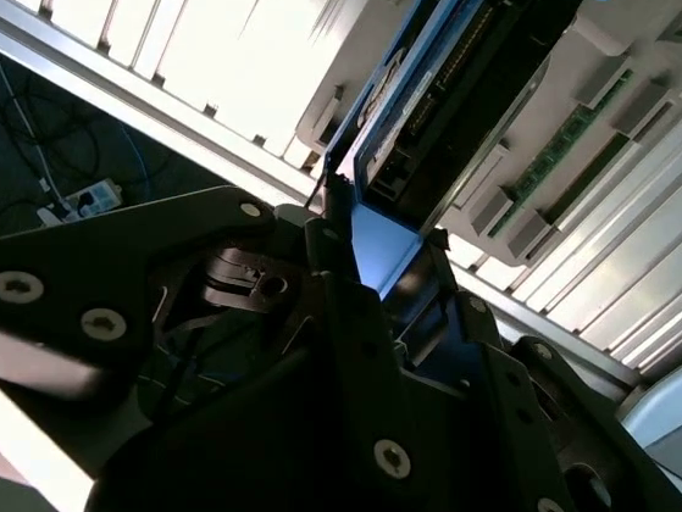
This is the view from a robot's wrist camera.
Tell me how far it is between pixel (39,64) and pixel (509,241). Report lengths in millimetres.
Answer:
Around 359 millimetres.
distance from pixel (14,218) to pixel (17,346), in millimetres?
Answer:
Roughly 1495 millimetres in a straight line.
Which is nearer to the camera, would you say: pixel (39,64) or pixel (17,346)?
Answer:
That's pixel (17,346).
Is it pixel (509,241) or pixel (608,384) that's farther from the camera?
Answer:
Pixel (608,384) is the more distant one.
